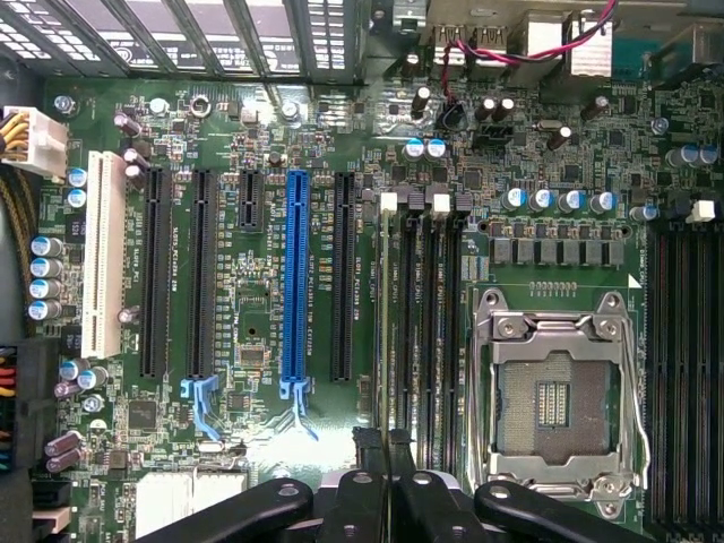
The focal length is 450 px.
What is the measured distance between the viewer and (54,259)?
192 mm

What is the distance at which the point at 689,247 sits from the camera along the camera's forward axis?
20.1 cm

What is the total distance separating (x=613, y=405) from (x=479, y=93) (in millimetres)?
155

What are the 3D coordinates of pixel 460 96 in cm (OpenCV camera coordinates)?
(4.5, -8.2, 20.2)

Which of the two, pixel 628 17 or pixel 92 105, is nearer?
pixel 628 17

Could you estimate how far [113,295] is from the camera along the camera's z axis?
0.188 metres

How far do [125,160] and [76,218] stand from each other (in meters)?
0.035

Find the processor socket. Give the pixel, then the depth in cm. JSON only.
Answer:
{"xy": [556, 390], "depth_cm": 19.9}

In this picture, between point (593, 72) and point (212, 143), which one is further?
point (212, 143)

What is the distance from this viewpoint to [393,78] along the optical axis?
20.2 cm

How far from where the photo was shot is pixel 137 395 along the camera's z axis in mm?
195

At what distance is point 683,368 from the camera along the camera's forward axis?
0.660ft

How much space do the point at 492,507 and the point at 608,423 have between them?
0.140 meters

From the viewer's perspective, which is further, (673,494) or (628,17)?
(673,494)

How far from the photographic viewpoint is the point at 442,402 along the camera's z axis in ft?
0.650

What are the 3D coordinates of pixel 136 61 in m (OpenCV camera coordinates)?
(-0.095, -0.091, 0.186)

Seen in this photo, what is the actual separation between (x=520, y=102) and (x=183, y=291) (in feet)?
0.575

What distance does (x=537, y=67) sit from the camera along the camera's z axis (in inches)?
7.25
